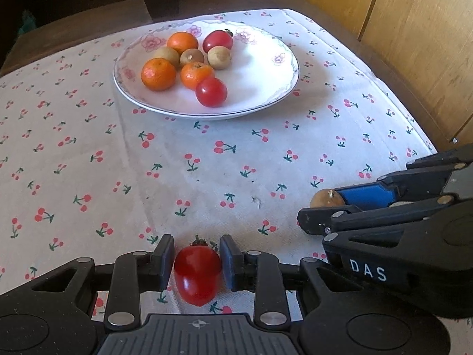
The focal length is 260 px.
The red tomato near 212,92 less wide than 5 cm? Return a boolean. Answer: True
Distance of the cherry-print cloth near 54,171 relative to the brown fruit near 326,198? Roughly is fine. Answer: Roughly 22 cm
